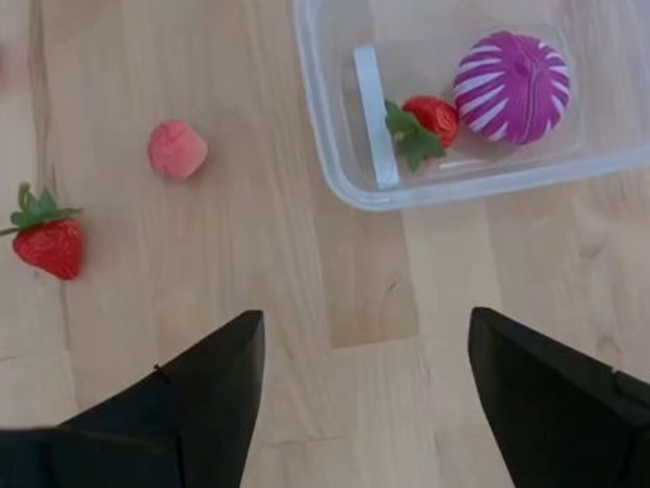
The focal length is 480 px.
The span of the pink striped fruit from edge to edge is 55 mm.
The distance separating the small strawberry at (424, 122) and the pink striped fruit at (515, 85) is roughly 45 mm.
